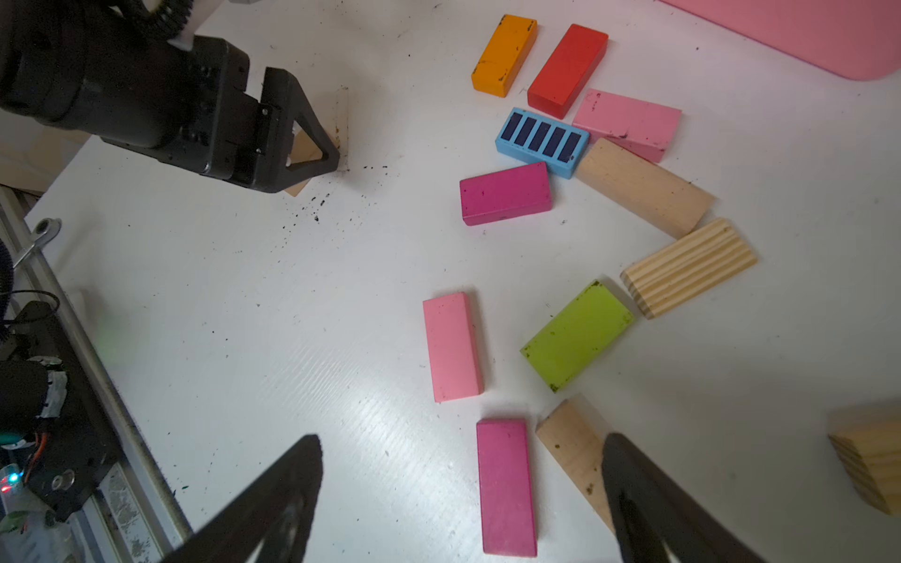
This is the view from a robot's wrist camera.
the light pink block at (630, 122) breadth: 31 mm
the blue-striped block at (533, 139) breadth: 33 mm
the blue-striped block at (533, 139) size along longest axis: 58 mm
camera depth of the lime green block at (589, 323): 185 mm
